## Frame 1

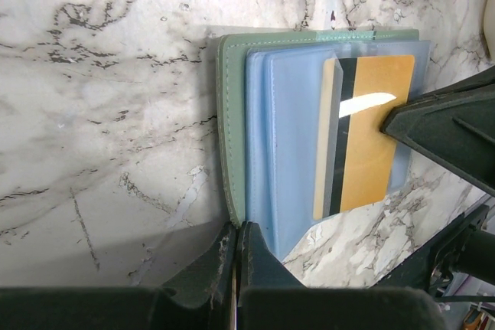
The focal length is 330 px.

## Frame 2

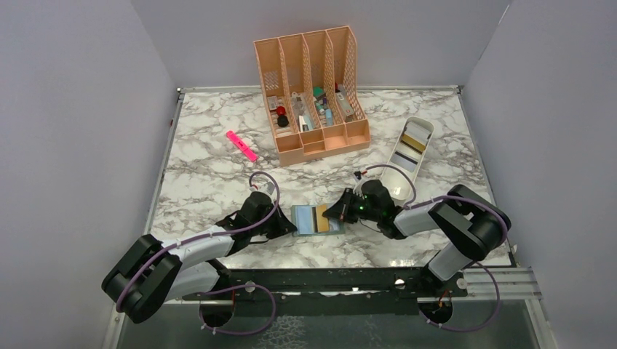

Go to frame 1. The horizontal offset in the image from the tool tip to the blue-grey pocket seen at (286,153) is 0.02 m to the right.
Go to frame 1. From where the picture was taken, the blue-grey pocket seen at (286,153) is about 0.14 m away.
